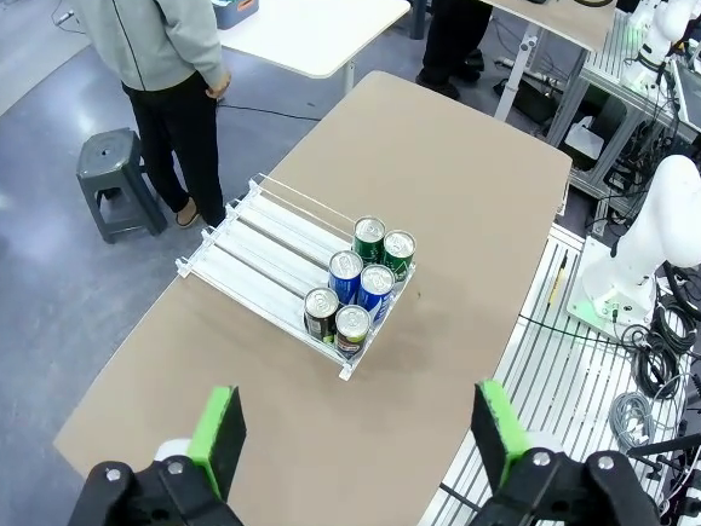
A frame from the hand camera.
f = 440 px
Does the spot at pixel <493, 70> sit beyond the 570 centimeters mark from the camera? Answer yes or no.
No.
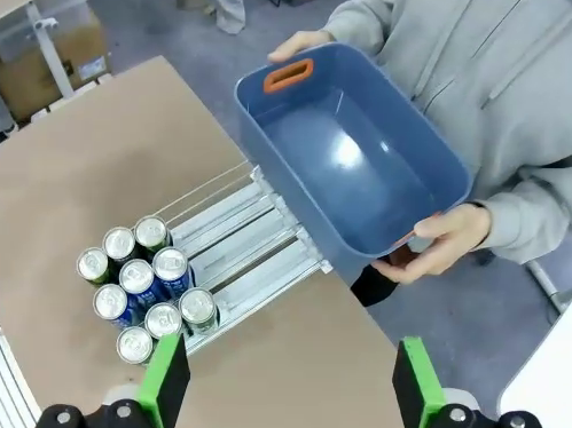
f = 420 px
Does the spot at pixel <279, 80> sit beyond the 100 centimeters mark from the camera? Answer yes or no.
No.
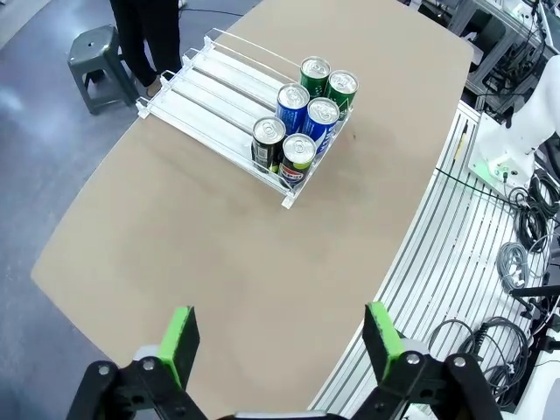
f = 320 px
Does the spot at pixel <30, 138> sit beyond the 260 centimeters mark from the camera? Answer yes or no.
No.
